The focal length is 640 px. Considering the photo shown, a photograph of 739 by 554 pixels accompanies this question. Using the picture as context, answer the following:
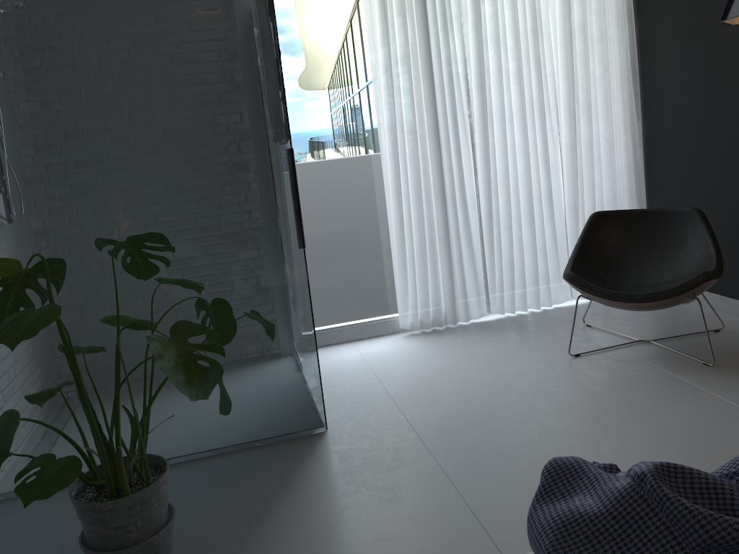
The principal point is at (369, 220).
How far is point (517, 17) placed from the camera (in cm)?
402

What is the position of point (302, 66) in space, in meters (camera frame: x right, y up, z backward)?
(-0.41, 0.95, -3.92)

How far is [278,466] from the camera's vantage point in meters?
2.59

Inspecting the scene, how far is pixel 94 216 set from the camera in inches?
101

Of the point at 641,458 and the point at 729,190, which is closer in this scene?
the point at 641,458

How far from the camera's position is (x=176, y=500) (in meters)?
2.42

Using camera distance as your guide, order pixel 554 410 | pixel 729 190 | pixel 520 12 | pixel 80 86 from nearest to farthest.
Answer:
pixel 80 86 → pixel 554 410 → pixel 729 190 → pixel 520 12

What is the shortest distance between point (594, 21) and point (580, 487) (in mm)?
3709

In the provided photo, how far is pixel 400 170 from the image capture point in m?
4.03

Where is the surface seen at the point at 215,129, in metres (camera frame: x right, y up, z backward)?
(-0.64, 0.37, -2.63)

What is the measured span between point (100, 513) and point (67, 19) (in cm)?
179

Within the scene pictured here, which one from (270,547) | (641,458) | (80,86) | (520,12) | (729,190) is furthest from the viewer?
(520,12)

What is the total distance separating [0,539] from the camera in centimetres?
229

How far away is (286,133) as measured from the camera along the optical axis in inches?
106

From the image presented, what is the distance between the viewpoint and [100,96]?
2519 mm

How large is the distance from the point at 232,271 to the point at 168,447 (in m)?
0.80

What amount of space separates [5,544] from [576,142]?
12.0 feet

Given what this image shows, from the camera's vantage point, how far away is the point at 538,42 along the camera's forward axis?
4.06 metres

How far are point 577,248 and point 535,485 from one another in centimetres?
176

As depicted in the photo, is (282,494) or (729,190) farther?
(729,190)

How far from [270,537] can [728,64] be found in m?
3.34

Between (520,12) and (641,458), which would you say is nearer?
(641,458)

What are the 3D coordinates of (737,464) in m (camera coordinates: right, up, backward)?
(0.74, -0.49, -1.29)
